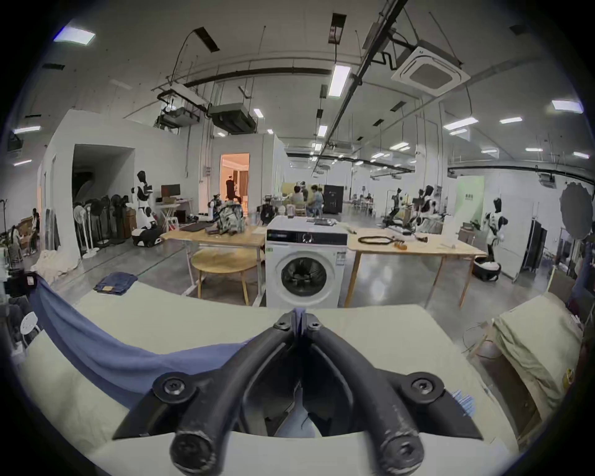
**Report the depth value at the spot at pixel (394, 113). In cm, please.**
602.0 cm

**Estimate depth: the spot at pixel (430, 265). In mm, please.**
2838 mm

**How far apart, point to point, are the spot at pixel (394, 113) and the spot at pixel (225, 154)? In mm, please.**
7568 mm

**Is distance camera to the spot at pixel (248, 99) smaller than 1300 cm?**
yes

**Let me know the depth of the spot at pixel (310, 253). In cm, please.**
123.7 cm

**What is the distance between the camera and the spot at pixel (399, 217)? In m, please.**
5.927 m

